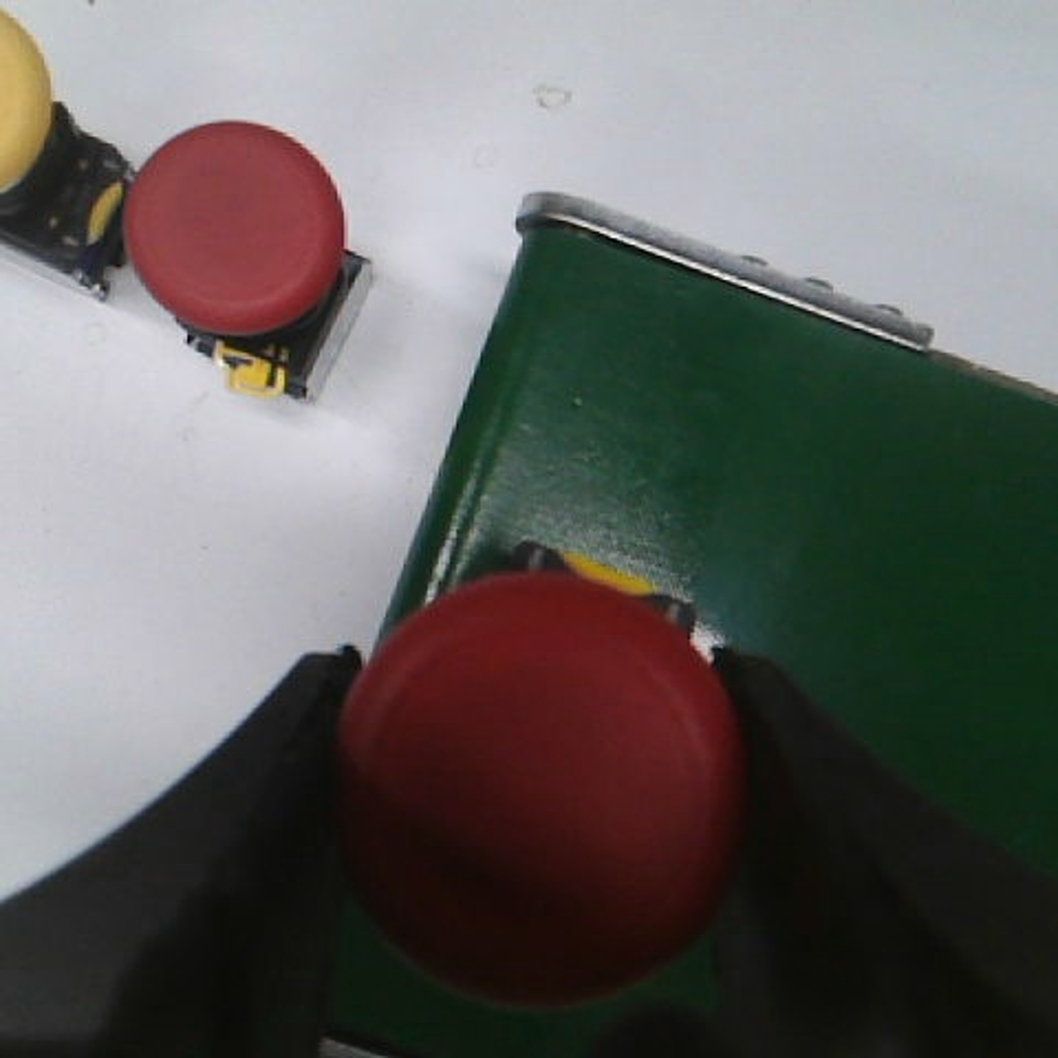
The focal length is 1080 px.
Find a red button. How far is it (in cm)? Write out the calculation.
Position in the image: (232, 221)
Endpoints: (159, 151), (315, 307)
Span in pixels = sqrt((315 - 159)**2 + (307 - 151)**2) = 221 px
True span ~ 3.8 cm
Distance from the camera = focal length * true span / span in pixels = 1080 * 3.8 / 221 = 18.6 cm
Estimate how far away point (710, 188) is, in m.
0.279
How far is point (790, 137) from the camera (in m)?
0.282
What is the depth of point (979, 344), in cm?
28.1
